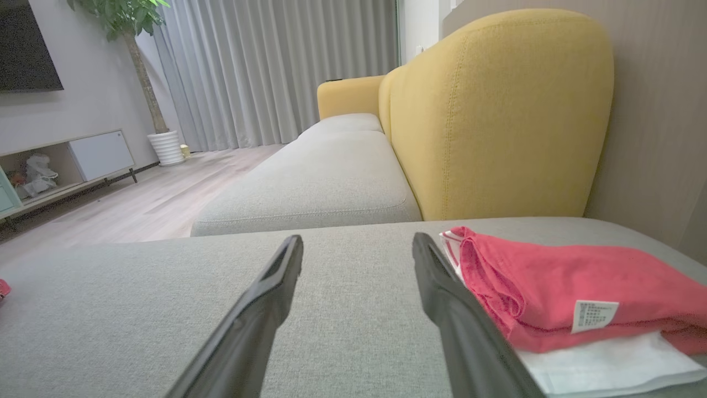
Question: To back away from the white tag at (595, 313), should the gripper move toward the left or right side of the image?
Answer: left

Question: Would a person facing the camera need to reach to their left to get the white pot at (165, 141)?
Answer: no

